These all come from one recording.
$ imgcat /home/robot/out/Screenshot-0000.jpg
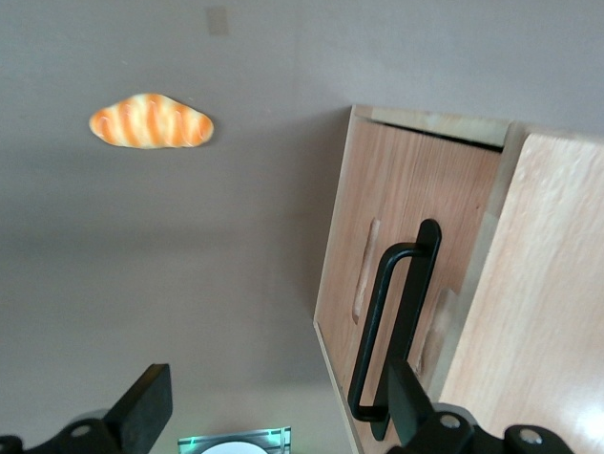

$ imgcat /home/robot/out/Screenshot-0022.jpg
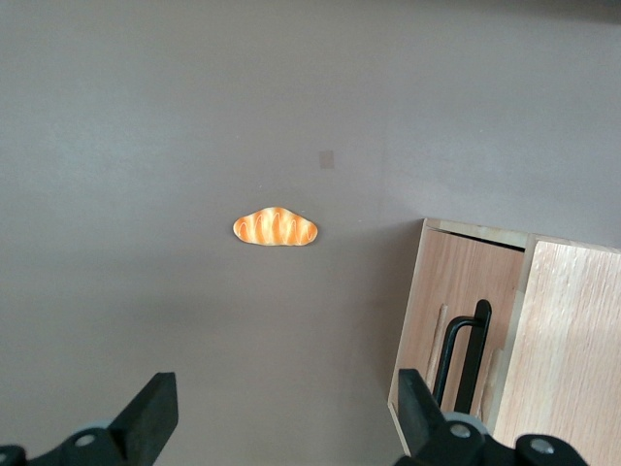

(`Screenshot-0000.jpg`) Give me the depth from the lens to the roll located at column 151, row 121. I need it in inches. 16.7 inches
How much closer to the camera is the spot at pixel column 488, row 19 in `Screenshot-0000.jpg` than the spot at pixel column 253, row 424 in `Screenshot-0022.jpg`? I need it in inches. 7.3 inches
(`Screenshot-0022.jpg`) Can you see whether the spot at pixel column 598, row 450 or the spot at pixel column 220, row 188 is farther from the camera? the spot at pixel column 220, row 188
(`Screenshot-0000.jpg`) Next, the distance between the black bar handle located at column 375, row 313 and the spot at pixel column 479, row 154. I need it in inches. 5.5 inches
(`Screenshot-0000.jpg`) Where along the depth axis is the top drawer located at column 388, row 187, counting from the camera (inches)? 14.1 inches
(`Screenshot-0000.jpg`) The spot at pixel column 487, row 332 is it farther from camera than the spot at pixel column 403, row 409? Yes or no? yes
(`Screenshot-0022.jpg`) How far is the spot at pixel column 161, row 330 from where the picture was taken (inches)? 25.7 inches
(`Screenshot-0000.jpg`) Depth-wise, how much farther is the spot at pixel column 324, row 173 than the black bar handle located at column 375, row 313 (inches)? 8.9 inches
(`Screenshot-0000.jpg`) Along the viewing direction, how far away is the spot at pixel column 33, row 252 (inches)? 19.2 inches
